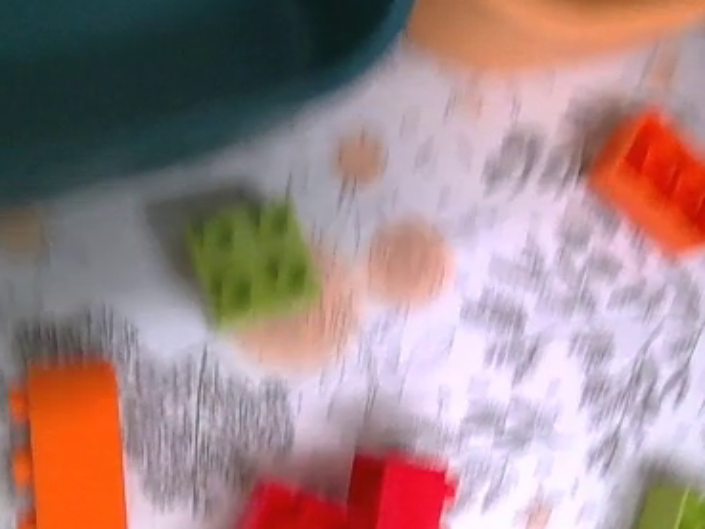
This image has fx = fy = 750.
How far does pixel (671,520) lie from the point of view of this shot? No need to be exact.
roughly 24 cm
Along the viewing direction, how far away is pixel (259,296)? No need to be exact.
roughly 22 cm
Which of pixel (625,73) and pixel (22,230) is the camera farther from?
pixel (625,73)
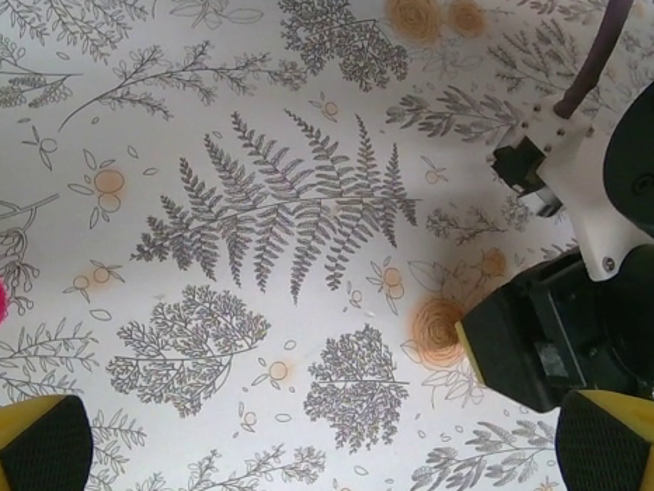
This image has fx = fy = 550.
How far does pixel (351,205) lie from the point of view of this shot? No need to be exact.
roughly 30 cm
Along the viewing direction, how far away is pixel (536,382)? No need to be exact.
roughly 24 cm
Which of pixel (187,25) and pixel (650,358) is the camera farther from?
pixel (187,25)
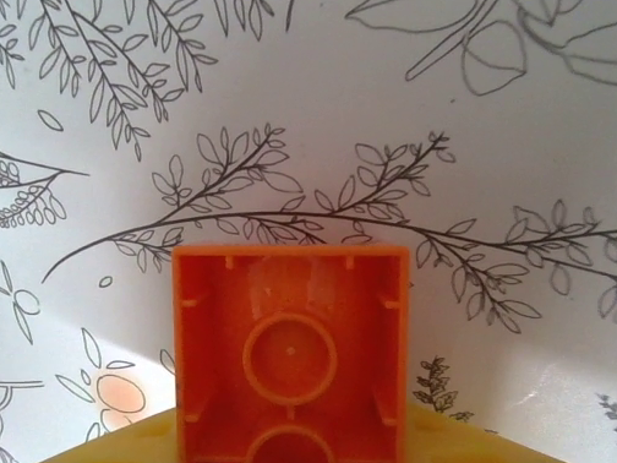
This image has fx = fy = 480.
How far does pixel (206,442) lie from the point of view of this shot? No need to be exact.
roughly 7 cm
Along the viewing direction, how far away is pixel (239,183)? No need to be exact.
roughly 8 cm
